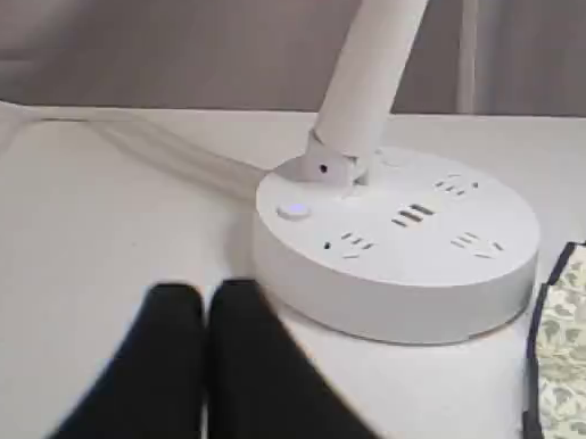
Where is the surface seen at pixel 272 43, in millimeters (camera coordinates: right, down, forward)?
(-29, -255, 1476)

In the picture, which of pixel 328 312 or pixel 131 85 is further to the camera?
pixel 131 85

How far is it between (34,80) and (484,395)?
3.796 feet

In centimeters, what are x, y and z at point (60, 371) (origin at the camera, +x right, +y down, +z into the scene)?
(-10.1, 6.6, 44.7)

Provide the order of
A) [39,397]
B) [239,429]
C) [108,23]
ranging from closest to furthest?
[239,429] → [39,397] → [108,23]

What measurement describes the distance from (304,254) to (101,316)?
100 millimetres

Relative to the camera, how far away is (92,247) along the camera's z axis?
53.5 cm

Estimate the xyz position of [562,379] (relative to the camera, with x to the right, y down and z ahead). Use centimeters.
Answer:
(11.3, 6.6, 46.1)

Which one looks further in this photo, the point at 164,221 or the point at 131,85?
the point at 131,85

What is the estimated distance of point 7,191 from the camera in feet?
1.896

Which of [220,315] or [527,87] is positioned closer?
[220,315]

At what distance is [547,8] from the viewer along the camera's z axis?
146.7 cm

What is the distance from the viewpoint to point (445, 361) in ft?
1.569

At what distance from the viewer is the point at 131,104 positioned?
59.26 inches

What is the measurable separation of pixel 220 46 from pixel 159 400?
4.637 ft

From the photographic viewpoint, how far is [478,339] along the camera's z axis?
49.4 centimetres

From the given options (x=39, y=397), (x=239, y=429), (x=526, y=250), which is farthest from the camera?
(x=526, y=250)

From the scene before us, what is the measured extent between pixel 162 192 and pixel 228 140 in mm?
83

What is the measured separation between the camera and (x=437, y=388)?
18.17 inches

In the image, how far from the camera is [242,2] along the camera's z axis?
4.753ft

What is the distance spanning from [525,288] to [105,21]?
106.0cm

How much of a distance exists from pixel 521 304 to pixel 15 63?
3.679ft

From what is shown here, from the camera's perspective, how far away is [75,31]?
1454 millimetres
